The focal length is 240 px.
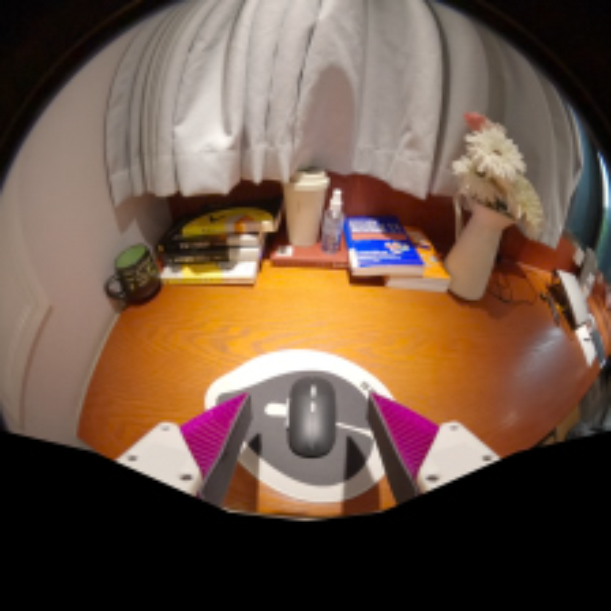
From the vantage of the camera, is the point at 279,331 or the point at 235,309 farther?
the point at 235,309

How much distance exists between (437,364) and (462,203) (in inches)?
15.03

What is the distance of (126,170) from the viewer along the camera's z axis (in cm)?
31.4

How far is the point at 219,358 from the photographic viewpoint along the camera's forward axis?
0.344 metres

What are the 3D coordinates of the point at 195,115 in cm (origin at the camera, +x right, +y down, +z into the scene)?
(-16.9, -28.8, 24.2)

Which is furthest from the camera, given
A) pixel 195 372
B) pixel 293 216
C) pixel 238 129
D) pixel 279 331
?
pixel 293 216

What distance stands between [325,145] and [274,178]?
0.131 metres

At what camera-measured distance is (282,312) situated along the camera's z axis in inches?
16.27

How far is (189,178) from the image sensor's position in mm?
294

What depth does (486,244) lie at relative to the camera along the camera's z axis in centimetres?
36.8

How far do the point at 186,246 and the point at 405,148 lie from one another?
471 mm

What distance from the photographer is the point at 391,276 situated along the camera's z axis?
0.450 meters

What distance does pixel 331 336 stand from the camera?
380mm

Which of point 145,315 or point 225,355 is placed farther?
point 145,315

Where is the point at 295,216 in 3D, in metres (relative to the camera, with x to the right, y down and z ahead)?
(-0.020, -0.177, 0.459)

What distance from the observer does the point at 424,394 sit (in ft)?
1.006

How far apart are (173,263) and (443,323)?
569 millimetres

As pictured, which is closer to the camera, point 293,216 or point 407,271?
point 407,271

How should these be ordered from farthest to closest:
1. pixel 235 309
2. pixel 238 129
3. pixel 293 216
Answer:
pixel 293 216 > pixel 235 309 > pixel 238 129

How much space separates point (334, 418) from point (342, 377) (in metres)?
0.072

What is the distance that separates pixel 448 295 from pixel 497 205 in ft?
0.758

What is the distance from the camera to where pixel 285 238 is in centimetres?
53.3

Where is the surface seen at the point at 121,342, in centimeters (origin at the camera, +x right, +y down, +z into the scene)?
(-35.1, 7.2, 34.7)
